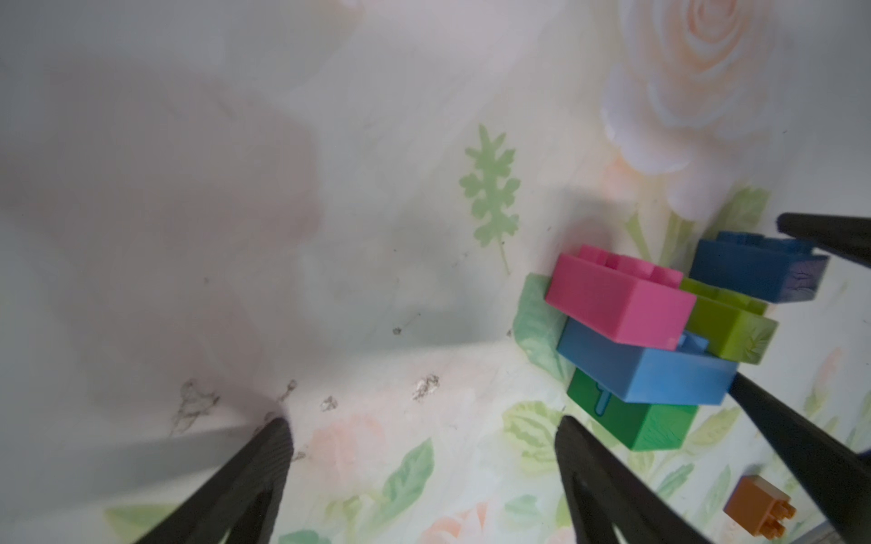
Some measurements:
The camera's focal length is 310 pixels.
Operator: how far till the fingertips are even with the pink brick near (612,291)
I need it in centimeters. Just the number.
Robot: 2.2
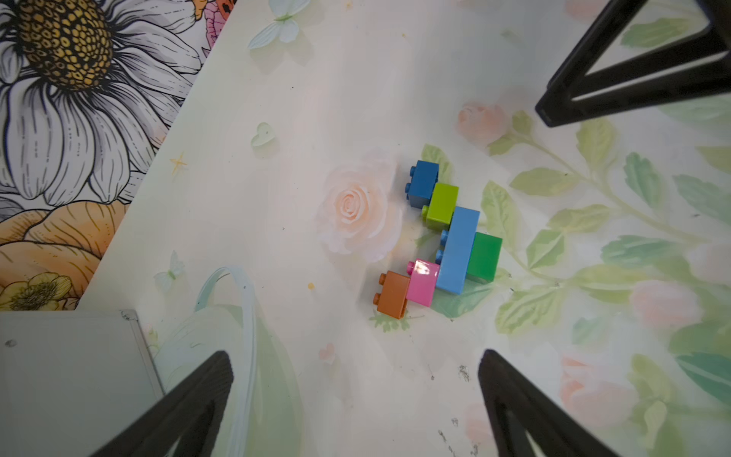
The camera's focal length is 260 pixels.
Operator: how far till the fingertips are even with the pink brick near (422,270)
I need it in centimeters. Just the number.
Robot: 10.5
